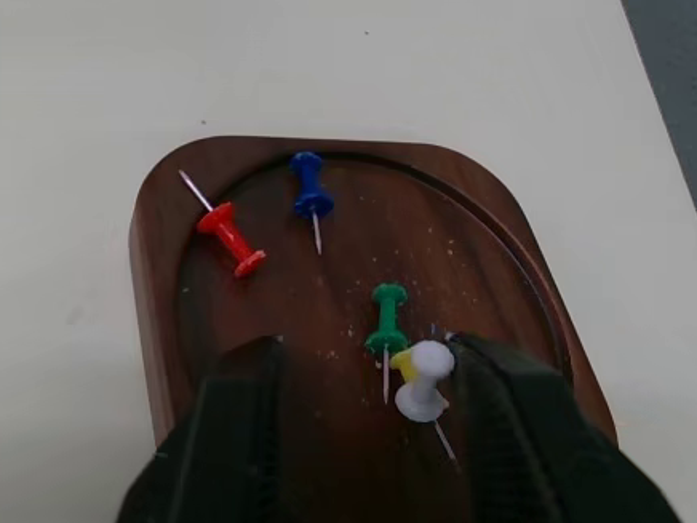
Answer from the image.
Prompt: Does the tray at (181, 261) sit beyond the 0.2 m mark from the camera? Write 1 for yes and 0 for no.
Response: 0

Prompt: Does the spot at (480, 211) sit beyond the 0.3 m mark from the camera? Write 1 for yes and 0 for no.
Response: 0

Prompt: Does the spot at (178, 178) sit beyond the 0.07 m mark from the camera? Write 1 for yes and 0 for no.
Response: 1

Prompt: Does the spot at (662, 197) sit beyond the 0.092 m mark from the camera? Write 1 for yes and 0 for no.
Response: 1

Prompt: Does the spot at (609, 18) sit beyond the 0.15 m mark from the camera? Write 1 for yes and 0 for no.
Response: 1

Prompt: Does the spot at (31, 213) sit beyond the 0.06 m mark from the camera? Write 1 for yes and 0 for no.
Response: 1

